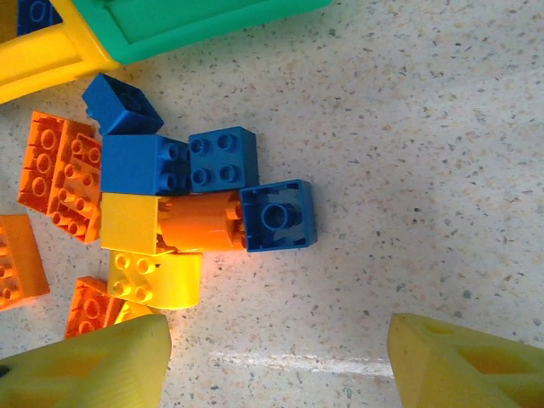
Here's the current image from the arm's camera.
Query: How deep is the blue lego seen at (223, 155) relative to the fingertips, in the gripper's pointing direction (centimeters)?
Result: 9.9 cm in the pointing direction.
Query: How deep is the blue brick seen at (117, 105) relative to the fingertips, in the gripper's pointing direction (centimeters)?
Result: 11.8 cm in the pointing direction.
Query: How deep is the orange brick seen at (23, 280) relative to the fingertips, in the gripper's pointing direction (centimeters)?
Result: 11.6 cm in the pointing direction.
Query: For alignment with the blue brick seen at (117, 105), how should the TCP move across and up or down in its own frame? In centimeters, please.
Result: Go 8.7 cm left and 4.2 cm up.
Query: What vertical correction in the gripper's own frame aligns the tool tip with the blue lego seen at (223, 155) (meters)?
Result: The gripper should go 0.020 m up.
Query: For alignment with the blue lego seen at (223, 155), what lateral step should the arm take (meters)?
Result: Should be 0.027 m left.
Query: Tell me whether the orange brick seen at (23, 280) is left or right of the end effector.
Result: Pretty sure it's left.
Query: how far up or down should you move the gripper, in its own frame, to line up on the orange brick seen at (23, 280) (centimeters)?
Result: Move 7.7 cm down.
